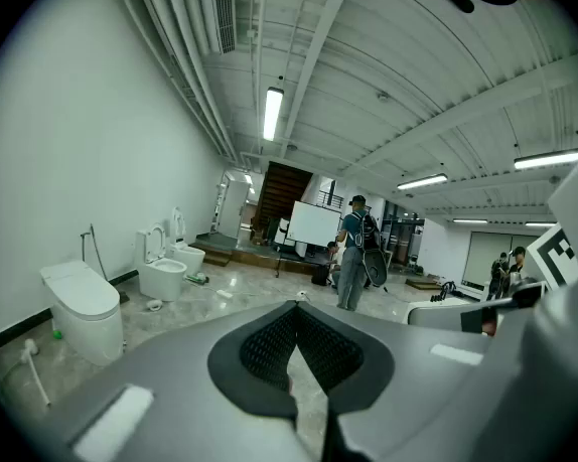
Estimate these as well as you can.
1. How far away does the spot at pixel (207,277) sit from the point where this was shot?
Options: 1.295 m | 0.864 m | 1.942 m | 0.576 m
1.942 m
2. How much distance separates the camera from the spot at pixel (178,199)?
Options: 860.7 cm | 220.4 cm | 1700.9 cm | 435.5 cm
220.4 cm
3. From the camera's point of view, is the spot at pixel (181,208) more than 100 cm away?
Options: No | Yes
Yes
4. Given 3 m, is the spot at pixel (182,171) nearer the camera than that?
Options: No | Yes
Yes
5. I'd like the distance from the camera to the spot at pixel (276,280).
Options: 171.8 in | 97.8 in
97.8 in
